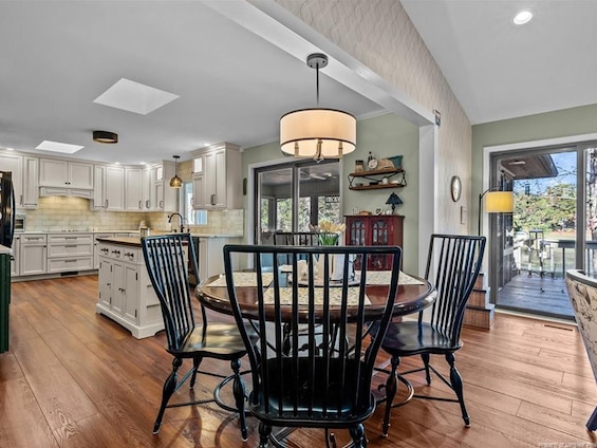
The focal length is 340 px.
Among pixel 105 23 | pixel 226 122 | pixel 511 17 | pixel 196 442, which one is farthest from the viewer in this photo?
pixel 226 122

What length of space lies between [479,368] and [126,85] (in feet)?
13.5

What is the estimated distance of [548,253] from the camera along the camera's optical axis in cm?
385

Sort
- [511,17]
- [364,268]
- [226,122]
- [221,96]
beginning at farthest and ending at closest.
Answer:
[226,122] → [221,96] → [511,17] → [364,268]

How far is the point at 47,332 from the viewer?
336 centimetres

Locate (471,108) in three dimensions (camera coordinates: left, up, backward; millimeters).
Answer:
(-2038, 1358, -3851)

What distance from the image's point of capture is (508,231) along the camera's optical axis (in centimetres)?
411

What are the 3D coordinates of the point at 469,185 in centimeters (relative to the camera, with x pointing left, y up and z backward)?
(-213, 48, -407)

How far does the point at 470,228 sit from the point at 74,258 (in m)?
6.91

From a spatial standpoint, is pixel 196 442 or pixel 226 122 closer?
pixel 196 442

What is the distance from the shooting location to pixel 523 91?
11.1 feet

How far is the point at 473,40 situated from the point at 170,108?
10.5ft

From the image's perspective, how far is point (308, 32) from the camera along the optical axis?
1.87 metres

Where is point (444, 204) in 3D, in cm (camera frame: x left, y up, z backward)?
(-151, 20, -339)

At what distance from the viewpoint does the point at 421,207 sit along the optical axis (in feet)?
10.9

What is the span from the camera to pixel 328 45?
200cm

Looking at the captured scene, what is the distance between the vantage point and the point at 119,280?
3.57 metres

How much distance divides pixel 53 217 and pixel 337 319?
24.7 ft

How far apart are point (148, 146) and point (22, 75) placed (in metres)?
2.67

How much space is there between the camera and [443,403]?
1.99 metres

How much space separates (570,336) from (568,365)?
83cm

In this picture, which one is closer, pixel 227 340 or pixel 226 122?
pixel 227 340

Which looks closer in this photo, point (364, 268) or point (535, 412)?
point (364, 268)
